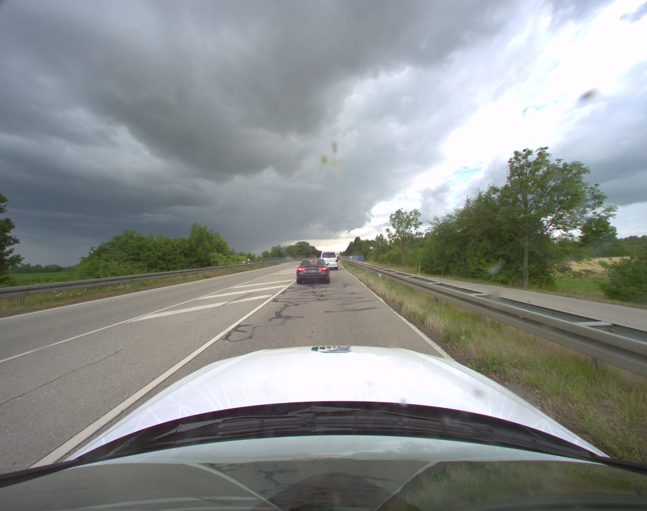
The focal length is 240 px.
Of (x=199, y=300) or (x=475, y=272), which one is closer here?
(x=199, y=300)

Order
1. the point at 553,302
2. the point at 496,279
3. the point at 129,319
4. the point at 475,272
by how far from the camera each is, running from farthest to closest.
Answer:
the point at 475,272 > the point at 496,279 > the point at 553,302 > the point at 129,319

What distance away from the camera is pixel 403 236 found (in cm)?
2591

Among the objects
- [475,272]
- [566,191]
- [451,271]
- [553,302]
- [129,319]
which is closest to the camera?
[129,319]

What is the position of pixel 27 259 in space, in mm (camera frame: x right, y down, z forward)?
(-19063, 323, 15330)

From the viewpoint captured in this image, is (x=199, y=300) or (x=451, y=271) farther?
(x=451, y=271)

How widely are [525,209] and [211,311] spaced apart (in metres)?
13.4

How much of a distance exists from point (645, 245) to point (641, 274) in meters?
1.18

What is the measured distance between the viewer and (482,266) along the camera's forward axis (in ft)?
43.4

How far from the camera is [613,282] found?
7.61m

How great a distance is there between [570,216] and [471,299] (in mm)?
8595

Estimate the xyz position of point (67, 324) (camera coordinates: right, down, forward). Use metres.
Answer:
(-6.22, 1.65, 5.77)

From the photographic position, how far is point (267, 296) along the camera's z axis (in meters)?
9.26

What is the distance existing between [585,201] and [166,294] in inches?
676

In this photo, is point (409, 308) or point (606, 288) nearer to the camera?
point (409, 308)

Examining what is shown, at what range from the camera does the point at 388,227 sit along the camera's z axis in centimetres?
2693

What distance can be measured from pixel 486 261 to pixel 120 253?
2823 centimetres

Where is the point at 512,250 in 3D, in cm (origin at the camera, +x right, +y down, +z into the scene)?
(925, -17, 1213)

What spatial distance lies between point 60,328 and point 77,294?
17.3 feet

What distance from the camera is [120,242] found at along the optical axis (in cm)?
2150

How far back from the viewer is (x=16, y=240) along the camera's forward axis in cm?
1528

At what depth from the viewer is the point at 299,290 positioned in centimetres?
1095

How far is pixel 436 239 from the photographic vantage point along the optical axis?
15875 mm
